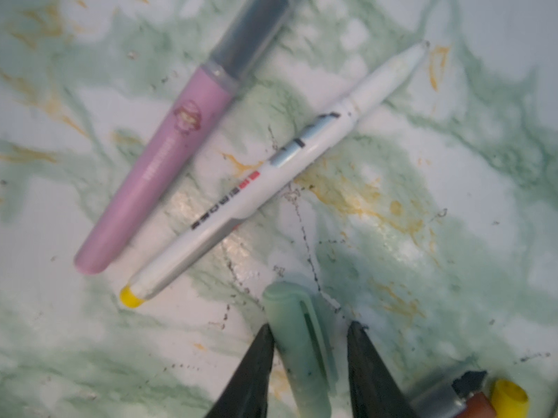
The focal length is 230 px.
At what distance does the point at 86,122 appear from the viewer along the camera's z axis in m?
0.089

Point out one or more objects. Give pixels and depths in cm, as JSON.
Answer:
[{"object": "pale green cap", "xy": [296, 333], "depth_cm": 8.6}, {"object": "pink pen", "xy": [158, 163], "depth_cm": 7.9}, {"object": "white pen", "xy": [264, 173], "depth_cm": 7.5}]

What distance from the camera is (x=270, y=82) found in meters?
0.077

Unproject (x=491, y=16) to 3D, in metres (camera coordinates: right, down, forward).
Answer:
(0.065, -0.056, 0.062)

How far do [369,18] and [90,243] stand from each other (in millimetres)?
116

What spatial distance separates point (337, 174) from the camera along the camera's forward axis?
0.080 metres

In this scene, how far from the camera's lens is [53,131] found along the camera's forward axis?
0.301ft

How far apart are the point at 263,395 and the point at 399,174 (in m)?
0.085

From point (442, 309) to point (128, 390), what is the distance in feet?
0.460

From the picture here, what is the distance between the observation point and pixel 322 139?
0.070 meters

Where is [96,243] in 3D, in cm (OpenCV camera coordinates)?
(-6.2, 1.1, 9.0)

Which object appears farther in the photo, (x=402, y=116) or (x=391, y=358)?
(x=391, y=358)

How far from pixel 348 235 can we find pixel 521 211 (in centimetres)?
6.3

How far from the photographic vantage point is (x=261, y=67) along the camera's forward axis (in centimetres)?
7.6

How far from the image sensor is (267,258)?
9.2 cm

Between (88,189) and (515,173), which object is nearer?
(515,173)

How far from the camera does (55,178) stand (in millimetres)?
96
